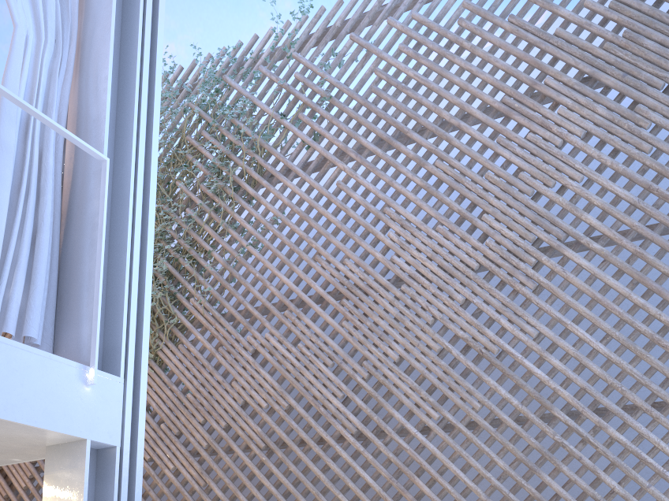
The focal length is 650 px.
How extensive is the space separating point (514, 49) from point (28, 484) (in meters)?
3.61

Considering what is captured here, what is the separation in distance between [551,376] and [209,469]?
1.86 m

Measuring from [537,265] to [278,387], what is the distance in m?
1.39

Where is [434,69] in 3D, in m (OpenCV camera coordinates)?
(0.50, -0.83, 3.81)

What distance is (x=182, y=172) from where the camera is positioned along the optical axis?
4.37m

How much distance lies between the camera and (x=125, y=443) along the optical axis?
4.89 ft

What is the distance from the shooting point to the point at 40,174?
5.65 ft

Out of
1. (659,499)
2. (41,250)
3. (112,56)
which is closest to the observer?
(41,250)

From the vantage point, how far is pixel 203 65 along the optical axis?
15.6 feet

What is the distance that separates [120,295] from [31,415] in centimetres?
41

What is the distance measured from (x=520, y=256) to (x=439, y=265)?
0.38m

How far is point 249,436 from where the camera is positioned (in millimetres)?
3419

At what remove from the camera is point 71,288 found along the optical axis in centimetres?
163

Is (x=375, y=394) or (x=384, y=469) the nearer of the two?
(x=384, y=469)

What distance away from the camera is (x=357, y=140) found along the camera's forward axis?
3.85 metres

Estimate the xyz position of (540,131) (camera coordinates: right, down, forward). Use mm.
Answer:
(938, -501, 3367)

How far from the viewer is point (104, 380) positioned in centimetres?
150

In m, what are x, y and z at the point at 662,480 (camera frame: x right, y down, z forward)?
(1.80, 1.18, 3.33)

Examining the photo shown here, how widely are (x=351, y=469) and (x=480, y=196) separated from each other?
6.77ft

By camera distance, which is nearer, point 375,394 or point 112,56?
point 112,56

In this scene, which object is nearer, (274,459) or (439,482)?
(439,482)

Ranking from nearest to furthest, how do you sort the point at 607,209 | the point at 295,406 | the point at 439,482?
1. the point at 439,482
2. the point at 607,209
3. the point at 295,406

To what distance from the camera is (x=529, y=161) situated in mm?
3327
